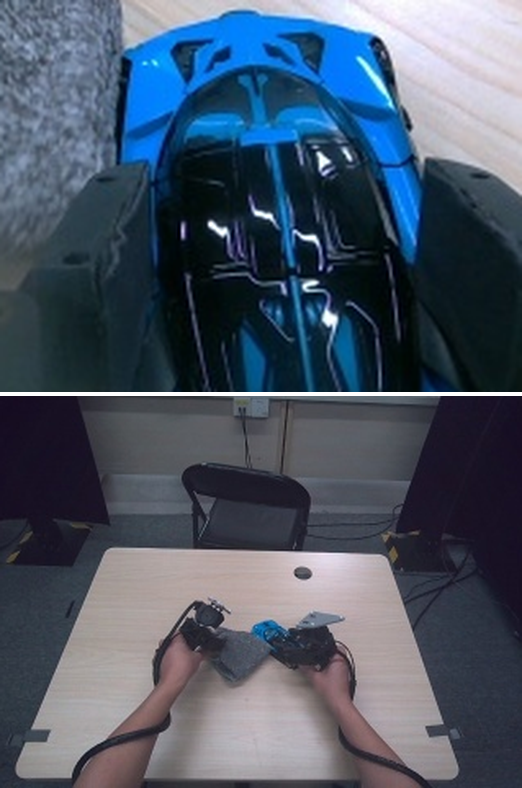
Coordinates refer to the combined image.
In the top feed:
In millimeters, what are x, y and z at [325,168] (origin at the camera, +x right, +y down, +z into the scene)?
(10, -4, 93)

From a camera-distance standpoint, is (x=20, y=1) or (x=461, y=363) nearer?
(x=461, y=363)

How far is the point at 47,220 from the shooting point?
11.8 centimetres

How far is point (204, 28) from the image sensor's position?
5.90 inches

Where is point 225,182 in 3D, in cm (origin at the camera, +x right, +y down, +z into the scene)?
(-0.6, -0.2, 9.2)

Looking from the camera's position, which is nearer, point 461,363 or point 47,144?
point 461,363

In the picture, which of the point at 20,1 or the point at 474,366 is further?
the point at 20,1

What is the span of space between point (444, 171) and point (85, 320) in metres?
0.05

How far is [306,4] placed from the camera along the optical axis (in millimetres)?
188

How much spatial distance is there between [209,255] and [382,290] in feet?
0.08

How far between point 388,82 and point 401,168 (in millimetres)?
26

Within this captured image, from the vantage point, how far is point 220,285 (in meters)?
0.08

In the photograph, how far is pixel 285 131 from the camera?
0.316 feet

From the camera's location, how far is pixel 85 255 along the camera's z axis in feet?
0.23

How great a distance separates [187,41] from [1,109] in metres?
0.05

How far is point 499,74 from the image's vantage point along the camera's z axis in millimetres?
169

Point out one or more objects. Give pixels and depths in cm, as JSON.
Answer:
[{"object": "blue toy car", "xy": [277, 255], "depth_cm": 8.4}]

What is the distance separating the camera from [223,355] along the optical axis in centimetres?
7.9
